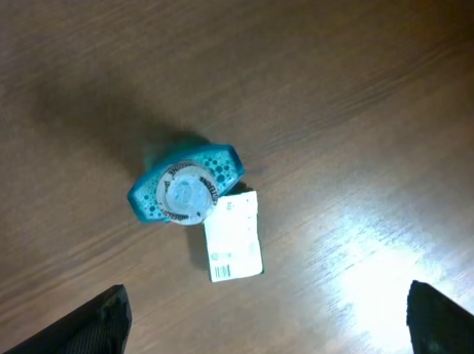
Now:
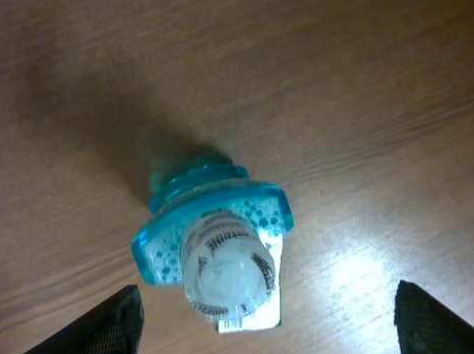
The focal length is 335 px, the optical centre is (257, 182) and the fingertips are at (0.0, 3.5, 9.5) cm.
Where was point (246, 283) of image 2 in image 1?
[198, 198]
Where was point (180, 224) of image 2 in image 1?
[158, 173]
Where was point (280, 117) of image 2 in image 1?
[245, 101]
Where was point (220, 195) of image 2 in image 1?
[185, 152]
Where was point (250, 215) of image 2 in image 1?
[208, 165]
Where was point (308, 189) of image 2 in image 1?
[276, 159]
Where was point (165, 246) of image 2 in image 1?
[150, 191]
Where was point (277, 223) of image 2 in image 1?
[229, 169]
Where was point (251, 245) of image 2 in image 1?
[199, 172]
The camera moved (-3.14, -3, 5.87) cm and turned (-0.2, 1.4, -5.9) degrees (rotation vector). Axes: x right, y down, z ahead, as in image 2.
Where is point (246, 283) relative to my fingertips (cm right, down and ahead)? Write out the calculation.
Match in image 1: (198, 198)
Lens distortion: small
Without the rotation = (198, 198) rotated by (0.2, -1.4, 5.9) degrees = (188, 190)
Disparity in y = 190 - 283 = -93 px
Pixels from centre = 190 - 182 = 8 px
Depth = (focal length * move down - pixels from centre * move ahead) / disparity = (335 * (-3) - 8 * 5.87) / (-93) = (-1005 - 46.96) / (-93) = -1051.96 / (-93) = 11.3 cm
Right of the camera = (x - centre x) * depth / focal length = (246 - 257) * 11.3 / 335 = -0.4 cm
Down from the camera = (y - centre y) * depth / focal length = (283 - 182) * 11.3 / 335 = 3.4 cm
From the fingertips = (right, down, depth) - fingertips = (-0.4, 3.4, 11.3) - (0.0, 3.5, 9.5) = (-0.4, -0.1, 1.8) cm
Between the fingers? no
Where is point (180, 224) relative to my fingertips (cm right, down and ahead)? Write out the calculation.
Match in image 1: (158, 173)
Lens distortion: small
Without the rotation = (158, 173) rotated by (0.2, -1.4, 5.9) degrees = (151, 161)
Disparity in y = 161 - 224 = -63 px
Pixels from centre = 161 - 182 = -21 px
Depth = (focal length * move down - pixels from centre * move ahead) / disparity = (335 * (-3) - (-21) * 5.87) / (-63) = (-1005 - (-123.27)) / (-63) = -881.73 / (-63) = 14.0 cm
Right of the camera = (x - centre x) * depth / focal length = (180 - 257) * 14.0 / 335 = -3.2 cm
Down from the camera = (y - centre y) * depth / focal length = (224 - 182) * 14.0 / 335 = 1.8 cm
From the fingertips = (right, down, depth) - fingertips = (-3.2, 1.8, 14.0) - (0.0, 3.5, 9.5) = (-3.2, -1.7, 4.5) cm
Between the fingers? no
